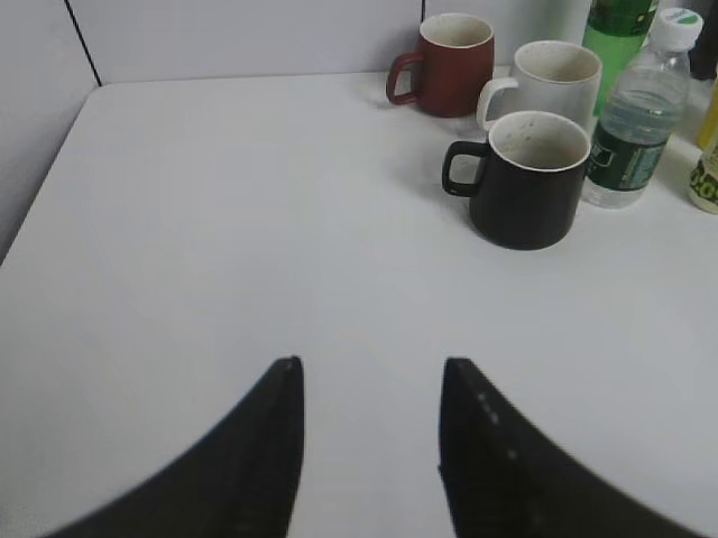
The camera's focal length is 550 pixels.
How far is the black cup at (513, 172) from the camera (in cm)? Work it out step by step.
True span ≈ 11.6 cm
Endpoints: (497, 244), (527, 111)
Span in the image = √((527 - 497)² + (244 - 111)²) = 136 px
Distance from the camera = focal length · true span / span in the image = 550 · 11.6 / 136 = 46.9 cm
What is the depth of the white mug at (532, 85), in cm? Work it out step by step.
True span ≈ 10.2 cm
Endpoints: (486, 85), (598, 85)
Span in the image = 598 - 486 = 112 px
Distance from the camera = focal length · true span / span in the image = 550 · 10.2 / 112 = 50.1 cm
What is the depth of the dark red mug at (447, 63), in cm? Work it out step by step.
True span ≈ 9.0 cm
Endpoints: (409, 53), (490, 76)
Span in the image = √((490 - 409)² + (76 - 53)²) = 84 px
Distance from the camera = focal length · true span / span in the image = 550 · 9.0 / 84 = 58.9 cm
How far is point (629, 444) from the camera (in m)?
0.36
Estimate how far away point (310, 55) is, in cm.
67.4
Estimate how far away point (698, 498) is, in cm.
33.5
